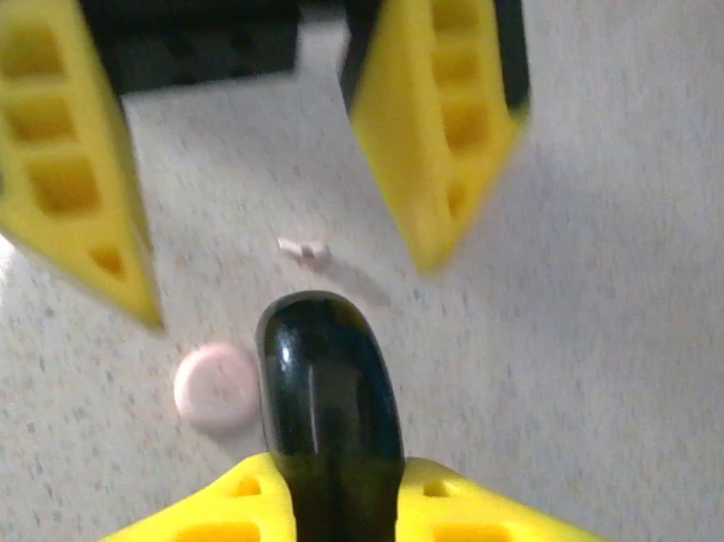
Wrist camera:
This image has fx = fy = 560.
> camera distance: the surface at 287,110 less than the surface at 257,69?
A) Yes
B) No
B
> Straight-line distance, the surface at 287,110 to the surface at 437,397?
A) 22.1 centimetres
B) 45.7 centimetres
A
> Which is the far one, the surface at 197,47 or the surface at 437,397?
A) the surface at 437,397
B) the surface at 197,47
A
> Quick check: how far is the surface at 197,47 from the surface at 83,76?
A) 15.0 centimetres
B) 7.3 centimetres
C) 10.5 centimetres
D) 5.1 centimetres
D
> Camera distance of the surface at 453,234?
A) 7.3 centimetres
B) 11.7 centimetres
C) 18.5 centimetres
B
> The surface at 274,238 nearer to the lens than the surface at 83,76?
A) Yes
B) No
B
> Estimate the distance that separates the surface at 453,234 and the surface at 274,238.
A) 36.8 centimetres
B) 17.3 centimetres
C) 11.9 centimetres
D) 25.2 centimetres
D
